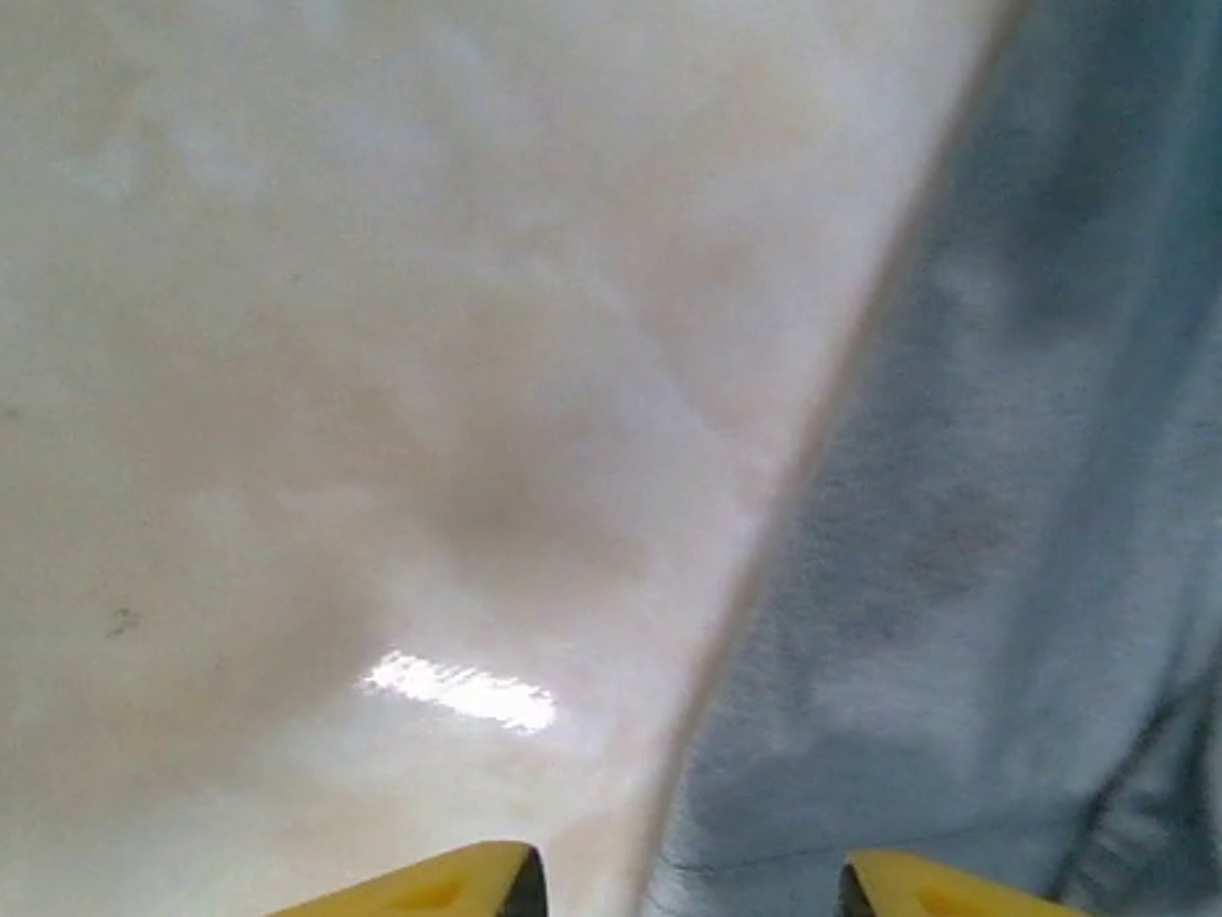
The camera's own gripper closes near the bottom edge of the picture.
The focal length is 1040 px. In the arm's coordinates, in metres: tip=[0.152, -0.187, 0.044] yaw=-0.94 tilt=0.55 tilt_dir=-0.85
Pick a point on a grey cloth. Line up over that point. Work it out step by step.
Grey cloth: at (1144, 626)
Where the gripper would land: (541, 717)
Gap right in the image: about 0.102 m
Gap up in the image: about -0.014 m (as if seen from straight overhead; perspective puts the point's pixel above the landing spot)
Image right, in the arm's axes = (cos(yaw), sin(yaw)) = (cos(-0.94), sin(-0.94)) = (0.590, -0.808)
Image up, in the arm's axes = (-sin(yaw), cos(yaw)) = (0.808, 0.590)
Move = gap right * image right + gap up * image up = 0.102 * (0.590, -0.808) + (-0.014) * (0.808, 0.590) = (0.049, -0.091) m
Goal = tip + move = (0.152, -0.187) + (0.049, -0.091) = (0.201, -0.278) m
Distance to move = sqrt(0.049^2 + (-0.091)^2) = 0.103 m
Already lined up (within 0.02 m)? 0.103 >= 0.02, so no
